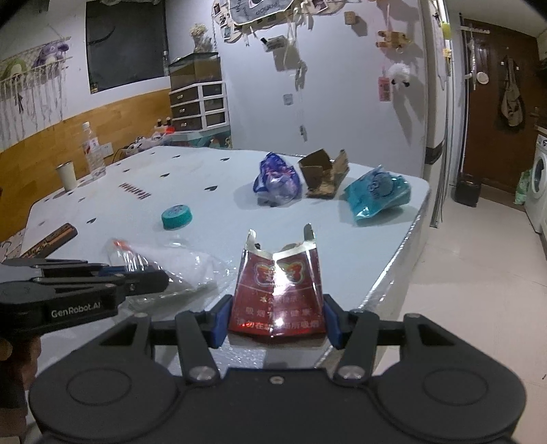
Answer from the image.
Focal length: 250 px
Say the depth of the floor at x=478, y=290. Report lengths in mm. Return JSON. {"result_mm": 1050}
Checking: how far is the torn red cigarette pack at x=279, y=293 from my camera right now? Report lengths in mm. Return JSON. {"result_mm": 132}
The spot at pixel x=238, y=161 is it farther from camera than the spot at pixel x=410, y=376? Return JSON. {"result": true}
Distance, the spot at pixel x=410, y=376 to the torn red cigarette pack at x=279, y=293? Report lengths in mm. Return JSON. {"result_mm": 88}
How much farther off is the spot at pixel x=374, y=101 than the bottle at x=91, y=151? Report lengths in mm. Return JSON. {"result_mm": 164}
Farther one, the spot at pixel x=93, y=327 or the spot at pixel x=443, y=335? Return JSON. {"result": "spot at pixel x=93, y=327"}
